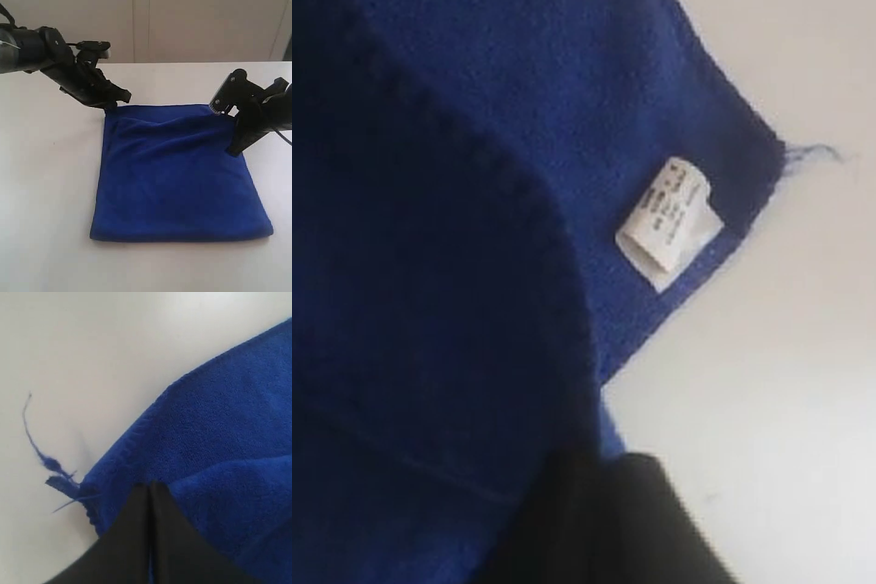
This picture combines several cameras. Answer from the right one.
Is the white label at column 670, row 216's width under 1.6 in?
Answer: Yep.
How far is the white label at column 670, row 216 from me, looking through this camera (inches)? Round it.
Answer: 8 in.
